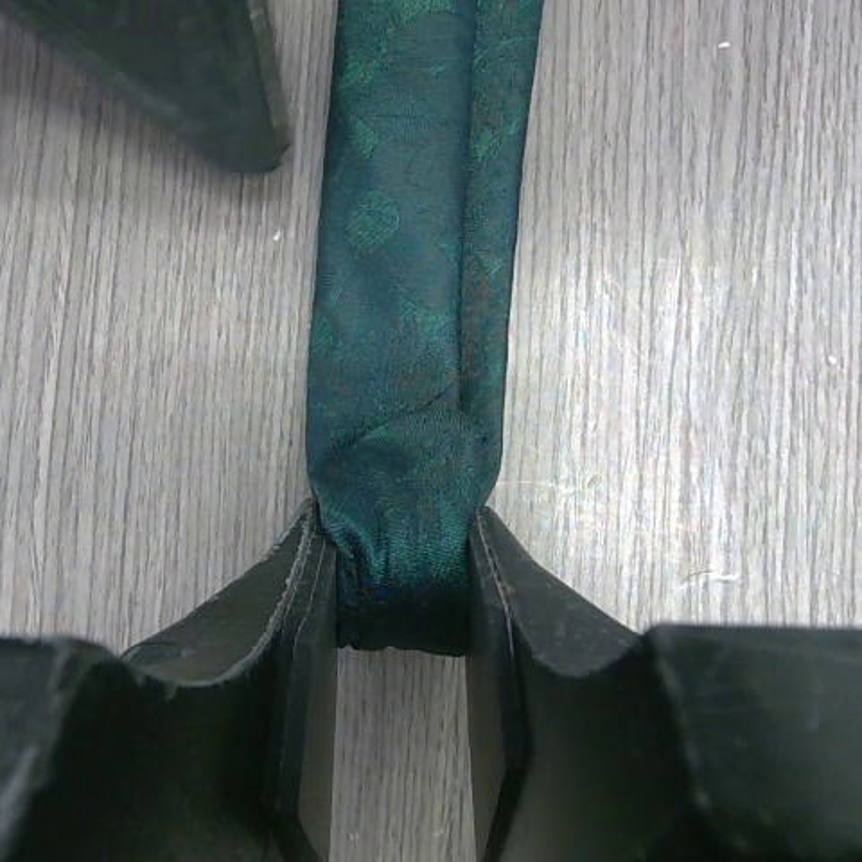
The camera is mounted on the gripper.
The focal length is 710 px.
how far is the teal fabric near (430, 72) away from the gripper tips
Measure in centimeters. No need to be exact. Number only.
10

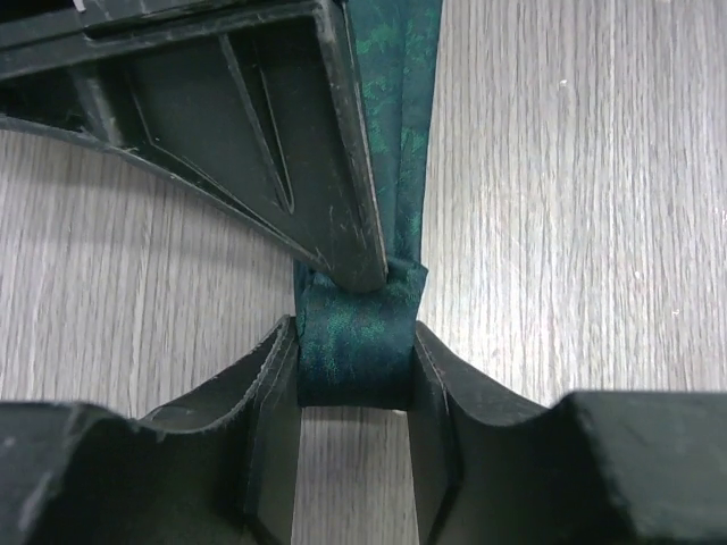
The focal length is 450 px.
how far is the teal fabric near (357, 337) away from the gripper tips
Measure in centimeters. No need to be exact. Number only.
2

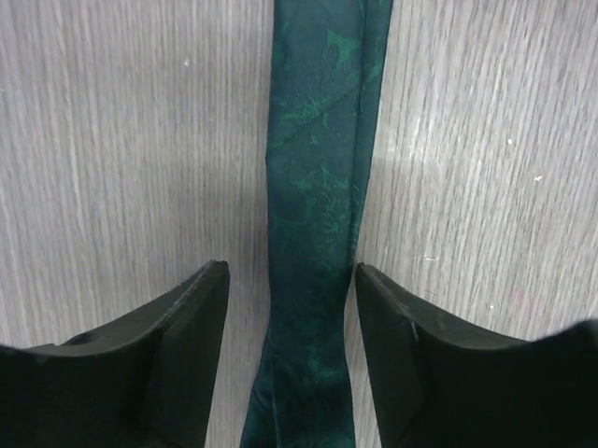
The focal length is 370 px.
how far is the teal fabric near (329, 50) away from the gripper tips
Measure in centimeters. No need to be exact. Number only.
8

